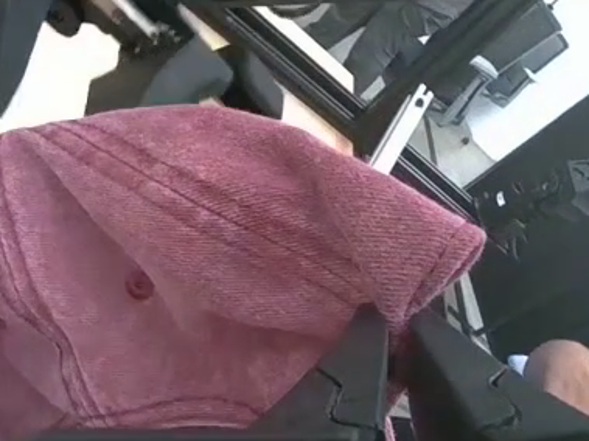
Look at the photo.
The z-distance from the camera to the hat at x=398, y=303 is 10 cm.
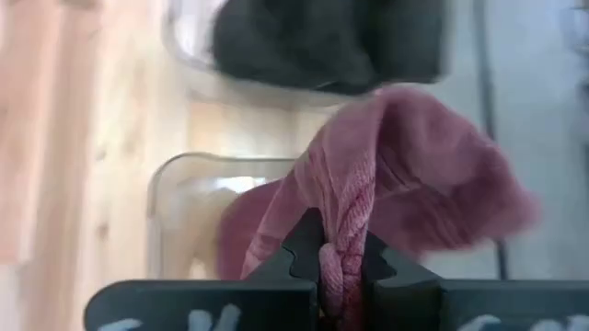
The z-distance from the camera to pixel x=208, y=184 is 34 cm.
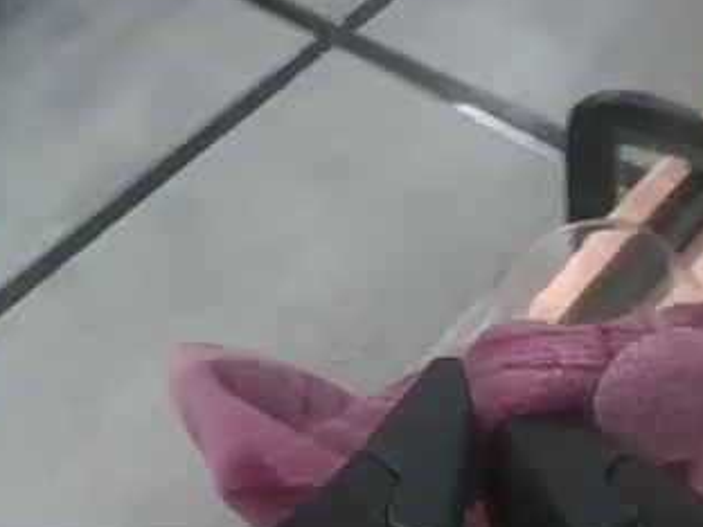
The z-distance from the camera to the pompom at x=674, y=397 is 8 cm.
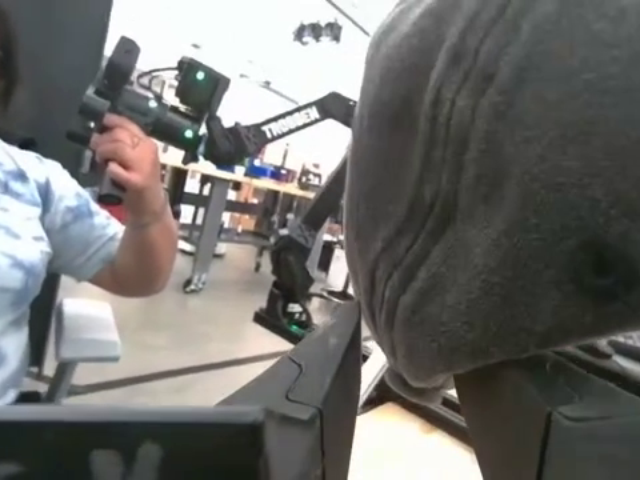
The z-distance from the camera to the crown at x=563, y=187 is 7 cm.
